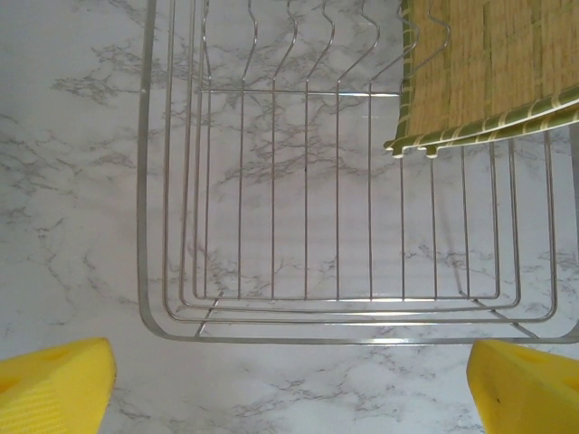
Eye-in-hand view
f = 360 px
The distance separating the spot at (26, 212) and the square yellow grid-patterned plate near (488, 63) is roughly 43.1 cm.
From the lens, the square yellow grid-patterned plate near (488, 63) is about 26.4 cm away.
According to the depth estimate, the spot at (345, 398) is 33.9 cm from the camera.
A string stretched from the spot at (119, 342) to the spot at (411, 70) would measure 37.7 cm.
